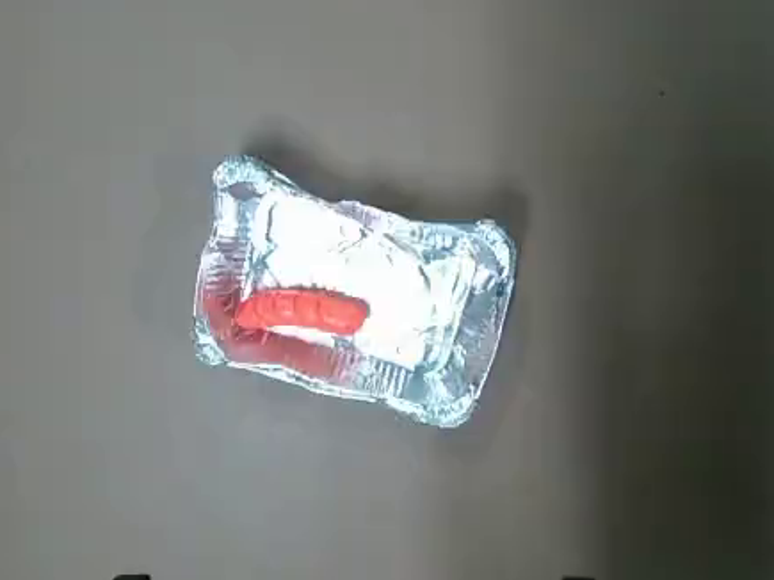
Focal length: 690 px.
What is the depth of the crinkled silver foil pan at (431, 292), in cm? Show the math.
Real size ~ 23.1 cm
Opposite edges: (202, 254), (501, 334)
Size in pixels = sqrt((501 - 202)**2 + (334 - 254)**2) = 310 px
Distance = focal length * real size / size in pixels = 690 * 23.1 / 310 = 51.4 cm
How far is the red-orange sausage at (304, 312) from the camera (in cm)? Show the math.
Real size ~ 10.4 cm
Opposite edges: (235, 312), (369, 312)
Size in pixels = 369 - 235 = 134 px
Distance = focal length * real size / size in pixels = 690 * 10.4 / 134 = 53.6 cm
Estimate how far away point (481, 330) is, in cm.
51.0
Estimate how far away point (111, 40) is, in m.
0.507
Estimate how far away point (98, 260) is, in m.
0.548
